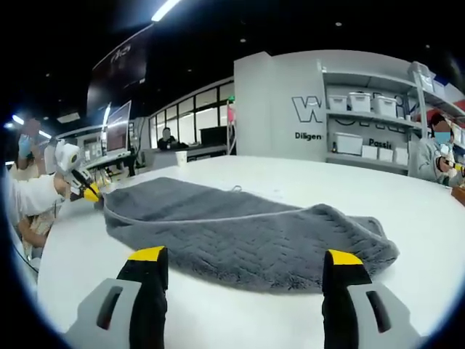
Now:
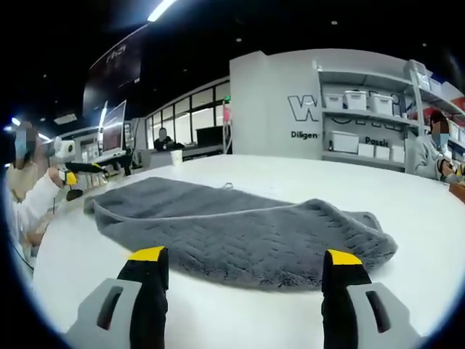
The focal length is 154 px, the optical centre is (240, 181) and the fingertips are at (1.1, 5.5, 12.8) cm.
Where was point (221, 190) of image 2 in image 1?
[230, 193]
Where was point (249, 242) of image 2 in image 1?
[260, 247]
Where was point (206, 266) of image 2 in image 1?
[219, 271]
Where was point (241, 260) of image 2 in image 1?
[253, 265]
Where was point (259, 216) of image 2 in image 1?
[268, 220]
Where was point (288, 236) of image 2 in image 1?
[296, 241]
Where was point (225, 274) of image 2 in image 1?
[237, 278]
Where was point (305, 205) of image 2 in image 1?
[312, 210]
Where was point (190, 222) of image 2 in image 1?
[200, 226]
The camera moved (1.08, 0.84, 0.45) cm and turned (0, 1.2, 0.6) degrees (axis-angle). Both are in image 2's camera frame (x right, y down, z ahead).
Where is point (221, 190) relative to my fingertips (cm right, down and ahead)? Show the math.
Match in image 1: (230, 193)
Lens distortion: small
Without the rotation = (230, 193) rotated by (0, -1.2, -0.6) degrees = (227, 193)
Disparity in x = 227 - 221 = 6 px, too small to triangulate
Estimated depth ≈ 37.5 cm
Right of the camera ≈ -4.8 cm
Down from the camera ≈ 2.3 cm
From the fingertips = (right, down, depth) - fingertips = (-4.8, 2.3, 37.5) - (1.1, 5.5, 12.8) = (-5.9, -3.2, 24.7) cm
If I closed now, would that point be between the fingertips? no
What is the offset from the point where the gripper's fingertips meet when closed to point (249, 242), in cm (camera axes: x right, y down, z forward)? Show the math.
Match in image 1: (260, 247)
Lens distortion: small
Without the rotation = (260, 247) rotated by (0, -1.2, -0.6) degrees = (257, 247)
Disparity in x = 257 - 249 = 8 px, too small to triangulate
Estimated depth ≈ 18.0 cm
Right of the camera ≈ 1.1 cm
Down from the camera ≈ 7.6 cm
From the fingertips = (right, down, depth) - fingertips = (1.1, 7.6, 18.0) - (1.1, 5.5, 12.8) = (0.0, 2.1, 5.2) cm
If I closed now, would that point be between the fingertips? no
